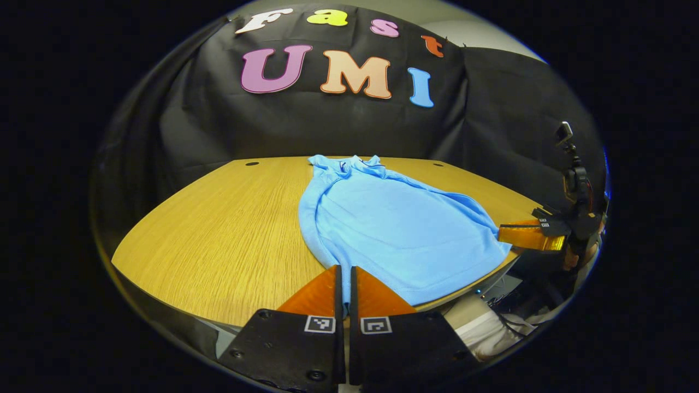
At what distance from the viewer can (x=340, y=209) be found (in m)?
0.292

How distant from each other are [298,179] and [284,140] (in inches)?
14.74

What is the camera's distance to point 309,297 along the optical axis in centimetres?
9.8

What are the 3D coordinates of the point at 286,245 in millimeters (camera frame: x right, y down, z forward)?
(-79, 64, 205)

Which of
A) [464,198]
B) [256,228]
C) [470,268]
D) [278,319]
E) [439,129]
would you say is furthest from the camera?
[439,129]

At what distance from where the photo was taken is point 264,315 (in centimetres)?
6.7

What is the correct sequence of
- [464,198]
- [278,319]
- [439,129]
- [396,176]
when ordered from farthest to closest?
[439,129] > [396,176] > [464,198] > [278,319]

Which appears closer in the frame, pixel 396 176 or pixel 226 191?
pixel 226 191

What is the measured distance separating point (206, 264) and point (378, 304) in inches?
7.77

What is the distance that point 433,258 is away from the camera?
0.184m

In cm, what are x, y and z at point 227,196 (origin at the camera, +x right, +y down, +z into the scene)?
(-26.9, -1.2, 32.1)

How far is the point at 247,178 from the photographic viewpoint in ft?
1.430

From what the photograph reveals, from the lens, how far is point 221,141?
1.949 feet

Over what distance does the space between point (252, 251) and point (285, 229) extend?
2.50 inches

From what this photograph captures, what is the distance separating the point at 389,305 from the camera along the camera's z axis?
3.53 inches

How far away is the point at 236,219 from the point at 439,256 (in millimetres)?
307

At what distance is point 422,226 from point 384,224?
61mm

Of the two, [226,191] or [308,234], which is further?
[226,191]

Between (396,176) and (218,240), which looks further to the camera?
(396,176)

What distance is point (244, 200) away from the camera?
1.005 feet

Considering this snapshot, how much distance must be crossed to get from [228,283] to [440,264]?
23.7 cm

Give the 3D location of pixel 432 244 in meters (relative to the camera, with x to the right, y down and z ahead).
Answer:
(0.111, 0.066, 0.209)

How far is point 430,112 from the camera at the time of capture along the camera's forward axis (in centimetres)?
74.8
